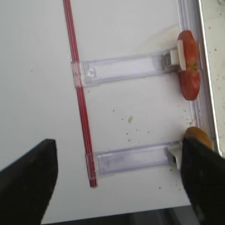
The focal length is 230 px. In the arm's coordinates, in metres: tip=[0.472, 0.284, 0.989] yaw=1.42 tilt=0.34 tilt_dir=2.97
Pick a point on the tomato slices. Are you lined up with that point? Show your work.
Tomato slices: pixel (189, 65)
Going straight down, the gripper lands at: (116, 115)
Offset right in the image ~ 0.093 m
Offset up in the image ~ 0.068 m
Image right, in the arm's axes = (cos(yaw), sin(yaw)) = (cos(1.42), sin(1.42)) = (0.150, 0.989)
Image up, in the arm's axes = (-sin(yaw), cos(yaw)) = (-0.989, 0.150)
Move = offset right * image right + offset up * image up = 0.093 * (0.150, 0.989) + 0.068 * (-0.989, 0.150) = (-0.053, 0.102) m
Goal = tip + move = (0.472, 0.284) + (-0.053, 0.102) = (0.419, 0.386) m
Length of the move = sqrt((-0.053)**2 + 0.102**2) = 0.115 m
Lined up (within 0.02 m)? 0.115 >= 0.02, so no
